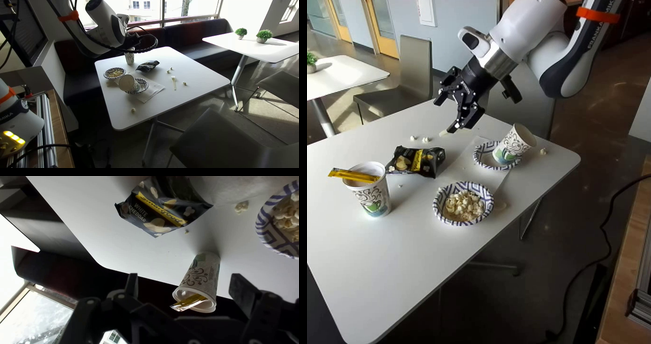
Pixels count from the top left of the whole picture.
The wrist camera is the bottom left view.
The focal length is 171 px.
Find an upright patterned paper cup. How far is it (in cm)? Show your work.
Pixel: (202, 273)
Endpoints: (182, 279), (217, 282)
Size in the image = √((217 - 182)² + (282 - 279)²) = 35 px
Actual size ≈ 7.3 cm
Distance from the camera = focal length × actual size / size in the image = 171 × 7.3 / 35 = 35.7 cm
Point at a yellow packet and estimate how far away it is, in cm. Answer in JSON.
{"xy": [190, 302], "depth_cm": 35.7}
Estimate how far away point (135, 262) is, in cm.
60.6
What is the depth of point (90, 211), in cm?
47.9
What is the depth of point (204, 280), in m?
0.346
